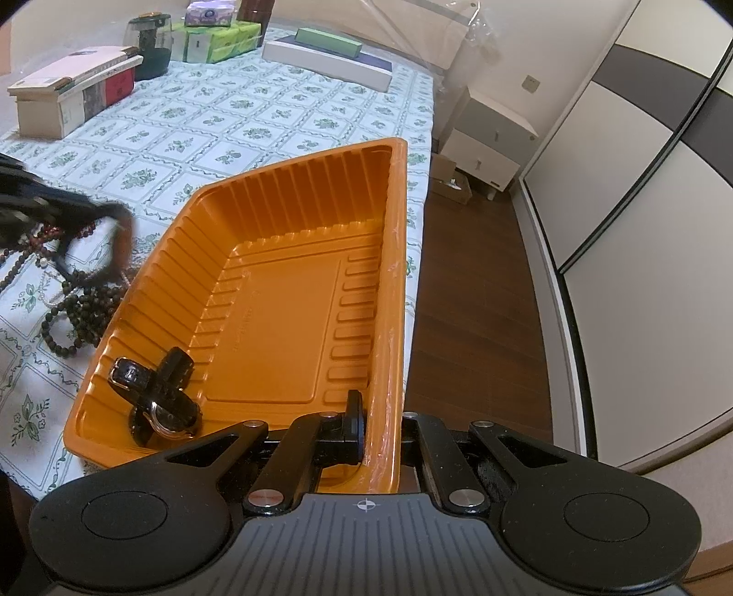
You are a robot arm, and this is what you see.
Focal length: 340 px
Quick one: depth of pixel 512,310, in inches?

50.3in.

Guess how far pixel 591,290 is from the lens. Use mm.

1086mm.

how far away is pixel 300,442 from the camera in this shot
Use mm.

79mm.

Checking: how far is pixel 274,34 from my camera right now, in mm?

964mm.

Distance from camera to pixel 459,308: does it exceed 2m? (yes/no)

No.

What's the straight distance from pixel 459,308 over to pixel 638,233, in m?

0.732m.

